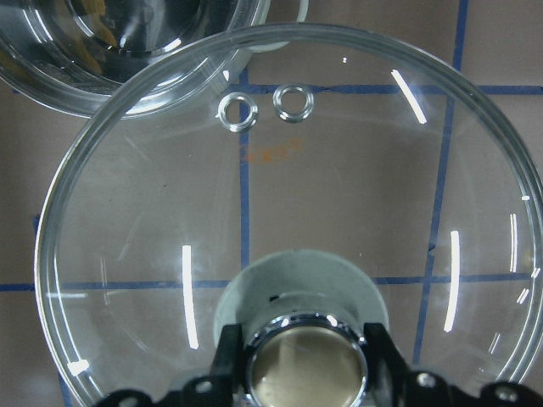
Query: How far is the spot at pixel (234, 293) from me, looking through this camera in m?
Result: 0.156m
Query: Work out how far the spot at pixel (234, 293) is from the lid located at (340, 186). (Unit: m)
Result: 0.331m
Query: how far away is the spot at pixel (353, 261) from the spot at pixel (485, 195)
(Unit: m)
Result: 0.178m
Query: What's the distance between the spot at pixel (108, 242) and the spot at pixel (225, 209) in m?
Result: 0.130m
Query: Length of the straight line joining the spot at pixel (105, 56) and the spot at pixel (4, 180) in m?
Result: 0.195m
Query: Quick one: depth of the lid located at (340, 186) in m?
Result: 0.468m
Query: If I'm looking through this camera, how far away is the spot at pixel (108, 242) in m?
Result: 0.422m
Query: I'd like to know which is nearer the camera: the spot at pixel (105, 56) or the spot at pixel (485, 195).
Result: the spot at pixel (105, 56)
